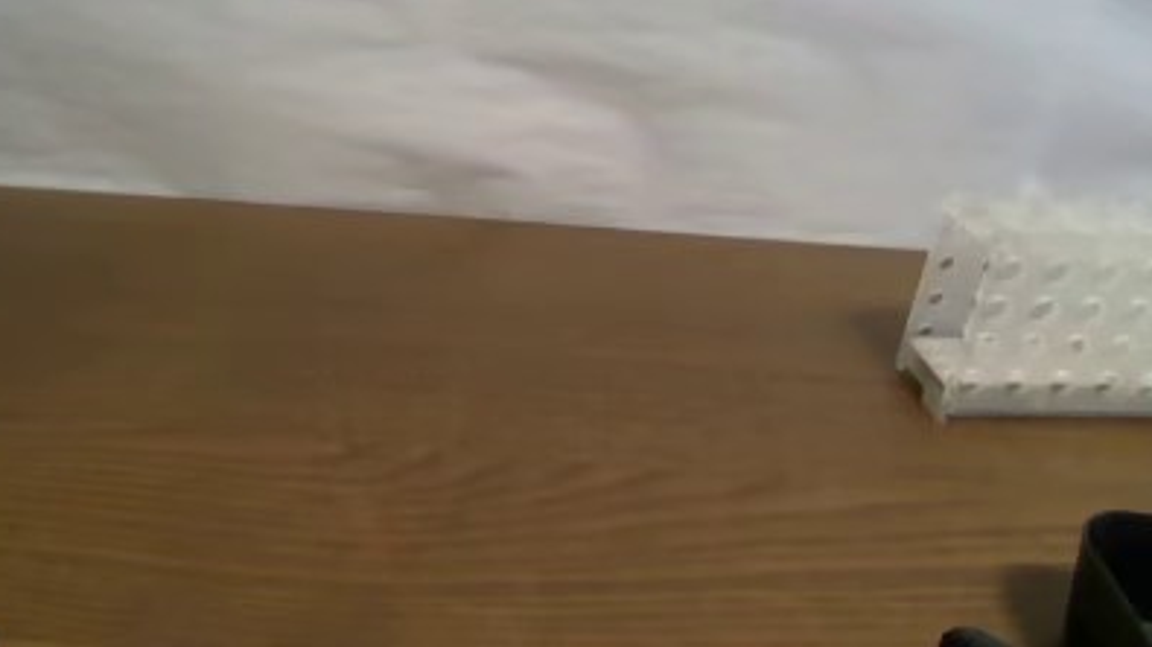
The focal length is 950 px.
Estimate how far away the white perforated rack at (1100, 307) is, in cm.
44.5
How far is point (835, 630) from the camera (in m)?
0.329
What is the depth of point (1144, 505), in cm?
39.4
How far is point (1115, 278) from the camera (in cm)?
41.5
